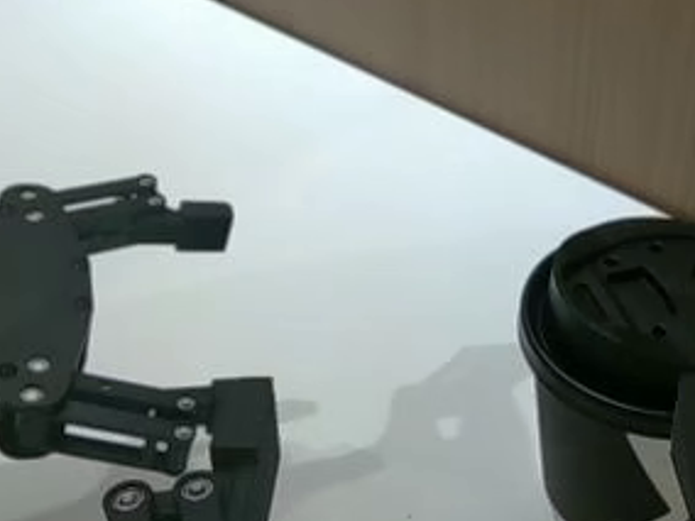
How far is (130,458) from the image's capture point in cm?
28.7

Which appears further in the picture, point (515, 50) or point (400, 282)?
point (515, 50)

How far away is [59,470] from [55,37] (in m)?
0.367

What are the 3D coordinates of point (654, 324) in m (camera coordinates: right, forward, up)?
(0.094, 0.288, -0.019)

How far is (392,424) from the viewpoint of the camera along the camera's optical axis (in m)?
0.403

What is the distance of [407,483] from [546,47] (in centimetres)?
25.0

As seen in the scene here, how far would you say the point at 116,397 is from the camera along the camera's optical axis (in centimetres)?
28.3

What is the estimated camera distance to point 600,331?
288mm

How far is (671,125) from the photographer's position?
46.8cm

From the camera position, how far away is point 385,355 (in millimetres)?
434

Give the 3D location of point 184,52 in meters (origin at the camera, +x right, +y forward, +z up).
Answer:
(-0.108, 0.646, 0.140)

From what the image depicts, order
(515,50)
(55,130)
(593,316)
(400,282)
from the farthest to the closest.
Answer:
(55,130), (515,50), (400,282), (593,316)

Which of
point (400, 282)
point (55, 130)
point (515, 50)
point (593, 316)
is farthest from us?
point (55, 130)

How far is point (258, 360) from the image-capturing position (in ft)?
1.432

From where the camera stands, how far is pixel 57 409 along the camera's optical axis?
0.276 m

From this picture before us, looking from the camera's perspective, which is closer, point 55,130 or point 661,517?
point 661,517

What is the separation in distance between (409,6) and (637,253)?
30.4 cm

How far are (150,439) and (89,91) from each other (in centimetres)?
37.8

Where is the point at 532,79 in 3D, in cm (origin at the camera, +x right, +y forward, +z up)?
(10.3, 52.5, 10.1)

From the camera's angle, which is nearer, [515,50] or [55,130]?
[515,50]

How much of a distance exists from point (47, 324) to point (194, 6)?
460 millimetres

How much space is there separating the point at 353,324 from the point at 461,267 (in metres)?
0.064

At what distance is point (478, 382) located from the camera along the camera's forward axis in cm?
41.7
